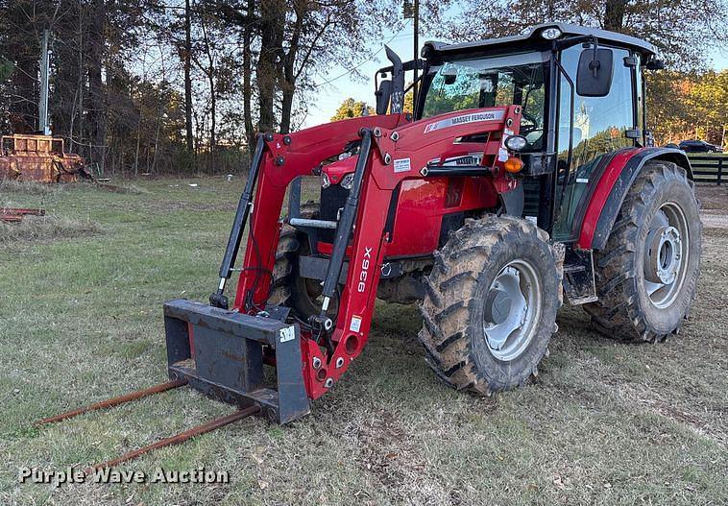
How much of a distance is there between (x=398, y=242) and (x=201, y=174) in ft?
79.1

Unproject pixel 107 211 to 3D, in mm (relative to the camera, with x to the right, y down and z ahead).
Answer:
(-5273, -848, 12891)

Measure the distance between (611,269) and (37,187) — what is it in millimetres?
14909

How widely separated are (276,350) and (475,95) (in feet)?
9.30

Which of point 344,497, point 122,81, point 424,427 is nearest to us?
point 344,497

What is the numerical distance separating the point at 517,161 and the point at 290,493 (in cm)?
253

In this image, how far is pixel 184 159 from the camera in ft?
89.0

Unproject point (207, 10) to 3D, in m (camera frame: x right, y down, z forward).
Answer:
(-5.87, -9.14, 23.62)

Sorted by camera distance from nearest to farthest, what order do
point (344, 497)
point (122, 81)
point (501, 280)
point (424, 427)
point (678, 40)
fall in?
1. point (344, 497)
2. point (424, 427)
3. point (501, 280)
4. point (678, 40)
5. point (122, 81)

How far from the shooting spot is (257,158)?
420cm

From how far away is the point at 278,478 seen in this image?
3000mm

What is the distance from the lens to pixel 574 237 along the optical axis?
4.86 meters

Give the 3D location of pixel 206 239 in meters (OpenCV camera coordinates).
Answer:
(-2.53, -0.22, 10.13)

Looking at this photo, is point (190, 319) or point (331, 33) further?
point (331, 33)

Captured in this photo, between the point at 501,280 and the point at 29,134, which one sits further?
the point at 29,134

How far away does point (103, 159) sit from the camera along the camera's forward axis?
75.0 feet

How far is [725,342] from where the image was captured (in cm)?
520

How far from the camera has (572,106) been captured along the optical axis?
475cm

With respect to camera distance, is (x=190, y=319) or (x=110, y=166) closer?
(x=190, y=319)

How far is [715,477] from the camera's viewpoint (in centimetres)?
308

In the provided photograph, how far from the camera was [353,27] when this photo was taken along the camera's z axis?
24875 mm

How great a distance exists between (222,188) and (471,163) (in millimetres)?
17713

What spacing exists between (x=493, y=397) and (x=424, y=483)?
3.54 ft
